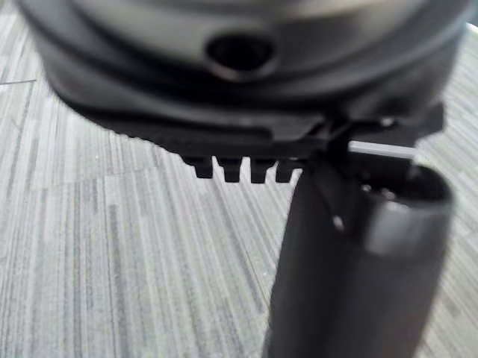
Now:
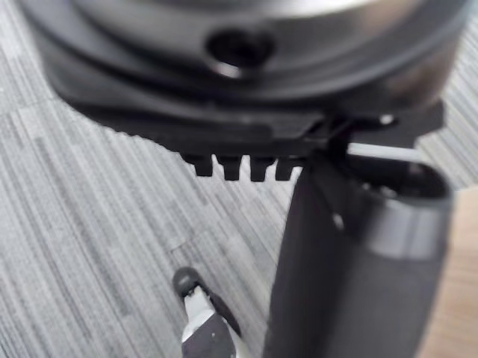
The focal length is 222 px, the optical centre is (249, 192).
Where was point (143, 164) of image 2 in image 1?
[202, 247]
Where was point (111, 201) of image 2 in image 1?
[161, 285]
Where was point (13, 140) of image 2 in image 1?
[90, 204]
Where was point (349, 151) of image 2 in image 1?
moved
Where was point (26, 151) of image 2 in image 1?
[98, 217]
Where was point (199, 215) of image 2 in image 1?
[252, 324]
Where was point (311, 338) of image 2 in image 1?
on the gripper
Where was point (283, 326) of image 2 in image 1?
on the gripper
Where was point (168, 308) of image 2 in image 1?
out of view
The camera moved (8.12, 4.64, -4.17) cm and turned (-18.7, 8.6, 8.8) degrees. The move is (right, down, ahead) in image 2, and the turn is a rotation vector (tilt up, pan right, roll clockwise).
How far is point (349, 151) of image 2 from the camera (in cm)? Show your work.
In image 1: it moved, so can't triangulate
Depth ≈ 5.5 cm
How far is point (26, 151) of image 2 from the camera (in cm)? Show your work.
In image 1: (98, 217)
Lens distortion: small
Corrected for the turn = (98, 217) rotated by (18.7, -8.6, -8.8) degrees = (44, 171)
Shift in y = 171 - 151 = 20 px
Pixels from centre = 171 - 192 = -21 px
Depth = (focal length * move down - pixels from centre * move ahead) / shift = (222 * 4.64 - (-21) * (-4.17)) / 20 = (1030.08 - 87.57) / 20 = 942.51 / 20 = 47.1 cm
